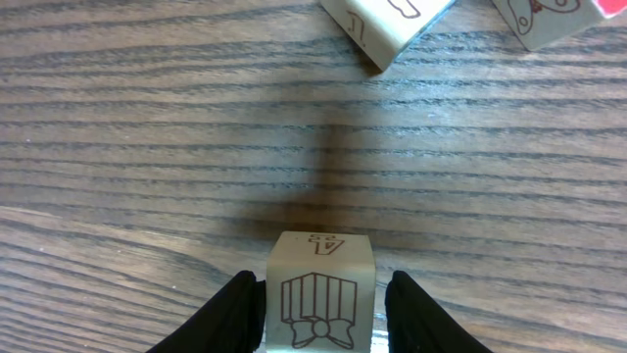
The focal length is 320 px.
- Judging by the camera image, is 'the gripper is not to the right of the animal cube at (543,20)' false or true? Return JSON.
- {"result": "true"}
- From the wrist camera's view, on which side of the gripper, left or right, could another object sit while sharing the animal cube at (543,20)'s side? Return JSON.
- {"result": "right"}
